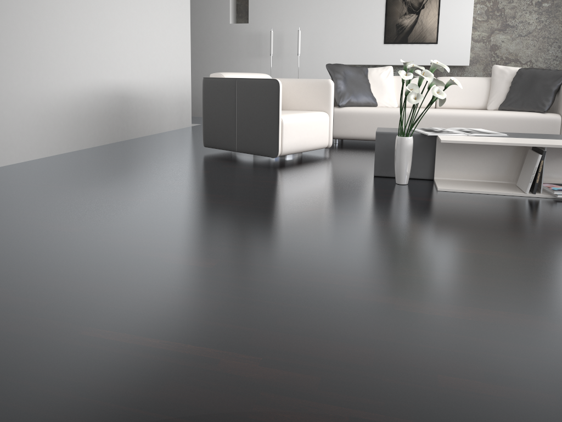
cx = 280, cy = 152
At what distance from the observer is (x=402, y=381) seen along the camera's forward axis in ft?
3.58

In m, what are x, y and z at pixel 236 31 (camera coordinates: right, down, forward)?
(-0.70, -1.91, 7.57)

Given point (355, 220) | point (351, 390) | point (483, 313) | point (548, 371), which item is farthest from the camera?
point (355, 220)

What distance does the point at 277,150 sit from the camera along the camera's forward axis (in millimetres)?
3736

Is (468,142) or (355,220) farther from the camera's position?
(468,142)

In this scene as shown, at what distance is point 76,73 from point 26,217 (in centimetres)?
224

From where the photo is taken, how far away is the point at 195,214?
7.80ft

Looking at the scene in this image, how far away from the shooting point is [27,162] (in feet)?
12.1

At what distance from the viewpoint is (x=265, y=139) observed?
380 cm

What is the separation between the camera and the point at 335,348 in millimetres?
1223

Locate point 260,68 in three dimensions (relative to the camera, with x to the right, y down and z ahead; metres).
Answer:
(-0.32, -1.32, 7.55)

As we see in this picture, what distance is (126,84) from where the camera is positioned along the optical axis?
195 inches

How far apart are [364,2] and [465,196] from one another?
4824 millimetres

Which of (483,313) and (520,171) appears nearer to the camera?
(483,313)

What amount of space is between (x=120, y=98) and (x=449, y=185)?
10.9 ft

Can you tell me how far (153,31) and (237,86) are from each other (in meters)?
2.00

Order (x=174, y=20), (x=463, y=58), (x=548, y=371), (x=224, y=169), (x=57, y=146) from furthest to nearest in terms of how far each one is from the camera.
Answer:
1. (x=463, y=58)
2. (x=174, y=20)
3. (x=57, y=146)
4. (x=224, y=169)
5. (x=548, y=371)

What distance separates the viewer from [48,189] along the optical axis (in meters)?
2.83

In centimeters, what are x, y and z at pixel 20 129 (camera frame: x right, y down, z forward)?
(-197, -18, 365)

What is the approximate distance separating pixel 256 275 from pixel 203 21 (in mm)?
6634

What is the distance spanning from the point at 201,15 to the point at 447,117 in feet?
15.0

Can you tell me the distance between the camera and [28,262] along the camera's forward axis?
174 cm

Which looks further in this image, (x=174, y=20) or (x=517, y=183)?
(x=174, y=20)
